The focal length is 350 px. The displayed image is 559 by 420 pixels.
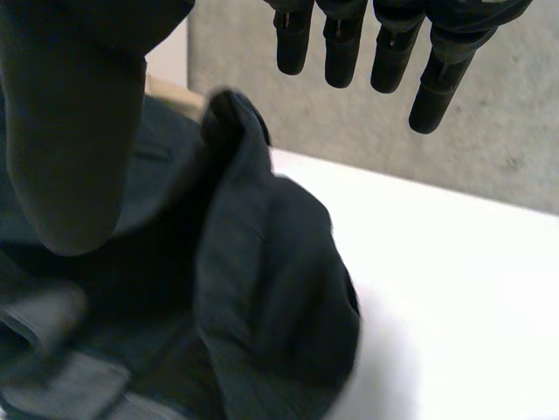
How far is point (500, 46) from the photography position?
1.868ft

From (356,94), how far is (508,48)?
0.266 m

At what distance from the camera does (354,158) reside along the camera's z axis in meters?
0.765

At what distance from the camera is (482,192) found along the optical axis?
65.3 cm

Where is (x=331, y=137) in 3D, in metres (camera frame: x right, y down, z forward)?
(0.124, -0.156, 0.777)

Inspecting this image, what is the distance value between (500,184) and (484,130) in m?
0.104

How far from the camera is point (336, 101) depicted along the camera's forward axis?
0.742 m

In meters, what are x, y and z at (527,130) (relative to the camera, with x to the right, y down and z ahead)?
(0.431, -0.131, 0.586)

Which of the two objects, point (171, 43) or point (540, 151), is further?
point (171, 43)

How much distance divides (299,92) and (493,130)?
395 mm

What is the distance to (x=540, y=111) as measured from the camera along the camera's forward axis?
56.8cm

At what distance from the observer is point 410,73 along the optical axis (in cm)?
65.2

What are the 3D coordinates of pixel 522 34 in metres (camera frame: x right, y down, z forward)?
(0.398, -0.278, 0.550)

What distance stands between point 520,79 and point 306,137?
41.7cm

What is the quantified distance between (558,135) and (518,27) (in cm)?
18.8

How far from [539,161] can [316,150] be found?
42.4cm

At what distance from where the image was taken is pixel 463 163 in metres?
0.653

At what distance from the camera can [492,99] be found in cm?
59.8

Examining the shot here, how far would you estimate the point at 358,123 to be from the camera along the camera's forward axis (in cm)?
73.4
